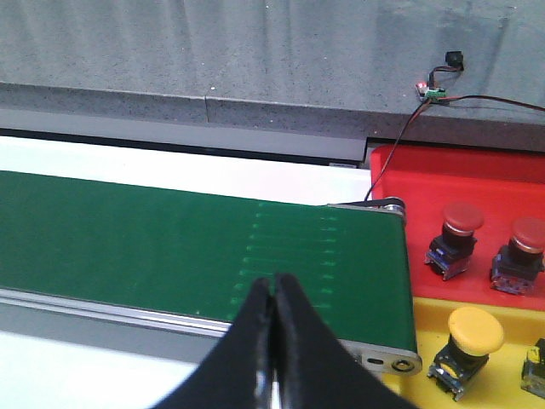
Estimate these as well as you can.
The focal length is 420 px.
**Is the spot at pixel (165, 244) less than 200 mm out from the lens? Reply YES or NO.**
NO.

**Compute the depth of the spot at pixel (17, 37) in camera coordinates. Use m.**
Approximately 0.734 m.

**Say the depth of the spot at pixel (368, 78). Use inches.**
Approximately 23.7 in.

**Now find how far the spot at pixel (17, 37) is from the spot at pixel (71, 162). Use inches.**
Approximately 11.5 in.

